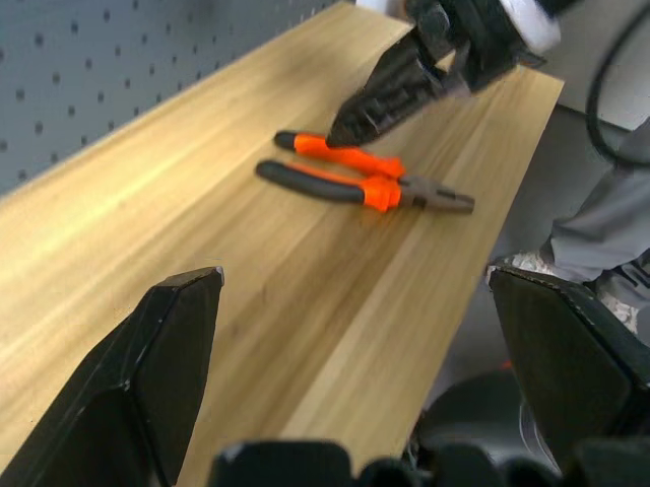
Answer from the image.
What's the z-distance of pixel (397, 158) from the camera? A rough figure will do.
297 millimetres

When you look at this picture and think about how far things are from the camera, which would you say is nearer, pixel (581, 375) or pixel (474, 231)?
Pixel (581, 375)

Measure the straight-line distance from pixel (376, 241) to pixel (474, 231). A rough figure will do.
73 millimetres

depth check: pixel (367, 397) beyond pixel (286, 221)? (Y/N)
N

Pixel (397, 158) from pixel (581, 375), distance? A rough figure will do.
243 millimetres

